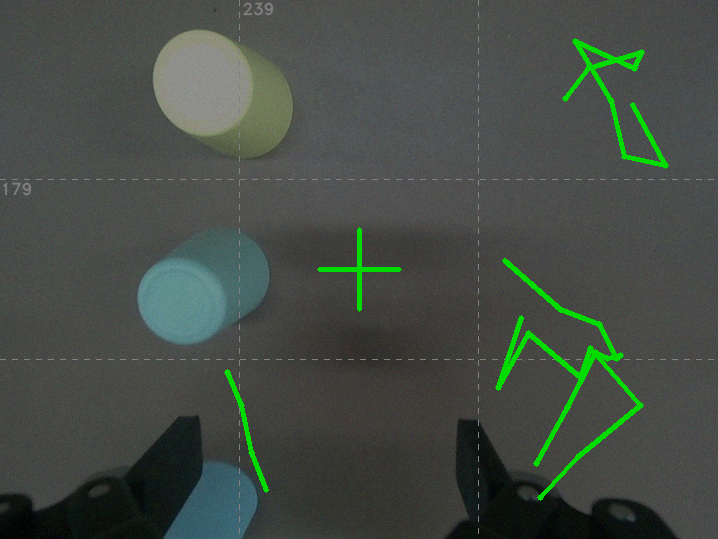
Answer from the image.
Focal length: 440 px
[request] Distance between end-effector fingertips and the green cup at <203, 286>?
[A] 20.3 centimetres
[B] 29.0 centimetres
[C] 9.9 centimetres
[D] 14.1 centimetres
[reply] D
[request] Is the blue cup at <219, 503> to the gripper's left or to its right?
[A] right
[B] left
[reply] B
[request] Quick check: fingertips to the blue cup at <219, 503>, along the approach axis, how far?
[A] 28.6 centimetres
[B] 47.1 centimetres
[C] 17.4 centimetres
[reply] C
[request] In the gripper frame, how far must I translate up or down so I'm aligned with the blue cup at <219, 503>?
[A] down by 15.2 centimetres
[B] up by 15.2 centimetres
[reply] A
